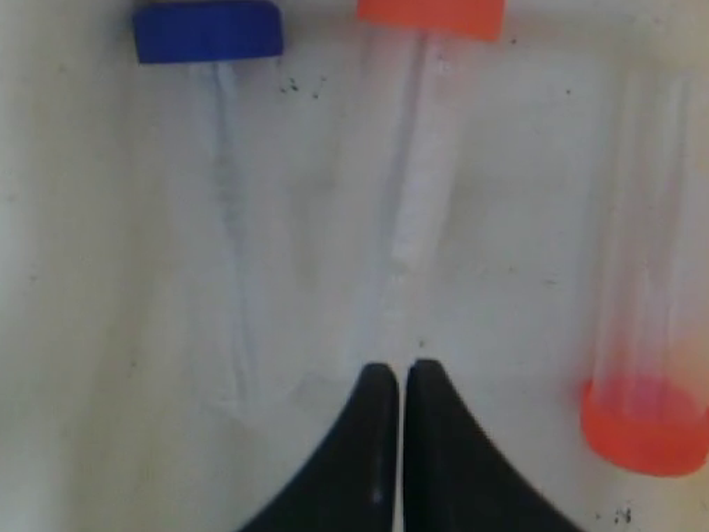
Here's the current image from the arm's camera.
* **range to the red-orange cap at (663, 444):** 0.181 m
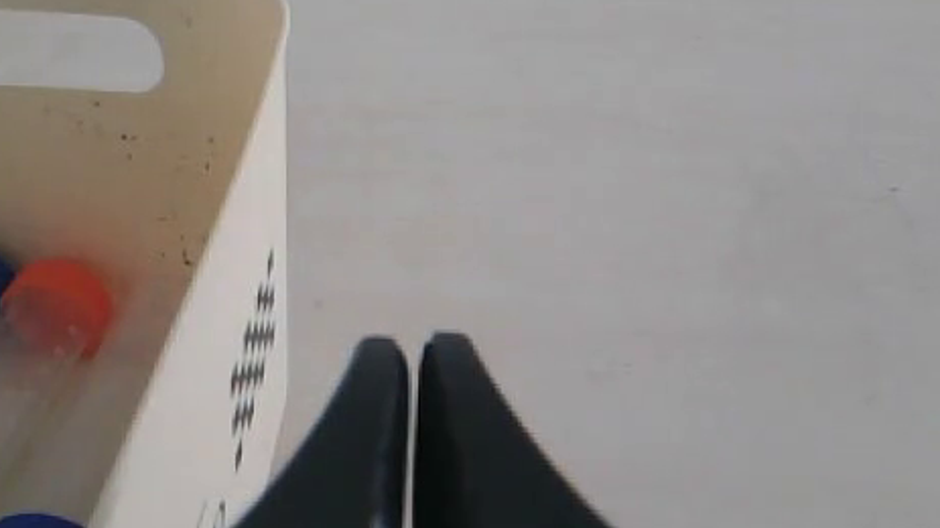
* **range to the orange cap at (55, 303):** 0.336 m
